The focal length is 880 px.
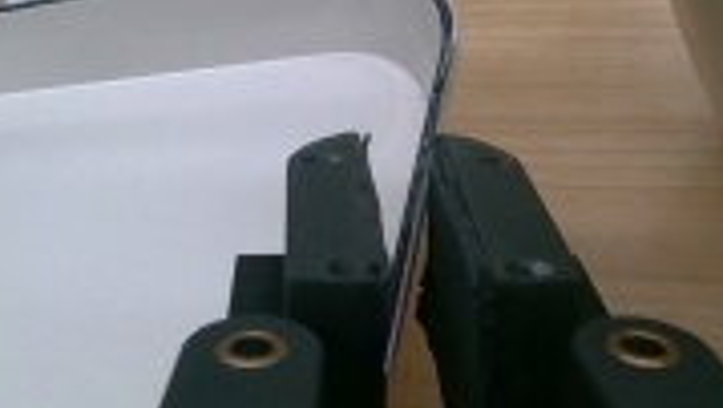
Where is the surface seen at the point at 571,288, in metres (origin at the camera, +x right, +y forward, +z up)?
(0.018, 0.078, -0.007)

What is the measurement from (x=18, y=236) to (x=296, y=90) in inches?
2.43

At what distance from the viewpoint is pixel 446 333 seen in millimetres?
88

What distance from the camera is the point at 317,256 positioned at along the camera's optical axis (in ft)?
0.27

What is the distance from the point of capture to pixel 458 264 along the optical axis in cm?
8.4

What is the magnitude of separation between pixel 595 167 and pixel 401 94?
4.1 cm

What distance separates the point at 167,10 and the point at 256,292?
99 millimetres

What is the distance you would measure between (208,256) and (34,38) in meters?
0.07

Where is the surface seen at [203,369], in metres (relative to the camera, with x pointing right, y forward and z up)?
(-0.012, 0.068, -0.013)

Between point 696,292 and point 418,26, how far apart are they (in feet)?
0.21

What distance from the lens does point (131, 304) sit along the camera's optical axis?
5.77 inches

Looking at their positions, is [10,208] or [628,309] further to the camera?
[10,208]

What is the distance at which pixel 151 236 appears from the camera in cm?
15.9

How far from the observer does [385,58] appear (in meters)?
0.16

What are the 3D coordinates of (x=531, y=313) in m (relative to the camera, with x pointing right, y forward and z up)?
(0.015, 0.077, -0.009)

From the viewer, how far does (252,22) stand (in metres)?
0.17

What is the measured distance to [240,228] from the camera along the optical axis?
0.15 metres

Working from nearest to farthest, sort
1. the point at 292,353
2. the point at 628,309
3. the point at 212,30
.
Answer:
the point at 292,353 < the point at 628,309 < the point at 212,30

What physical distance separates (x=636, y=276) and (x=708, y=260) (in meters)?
0.01

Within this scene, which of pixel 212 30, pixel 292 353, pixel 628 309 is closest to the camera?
pixel 292 353

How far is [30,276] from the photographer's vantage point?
0.16m

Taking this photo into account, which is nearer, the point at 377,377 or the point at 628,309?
the point at 377,377
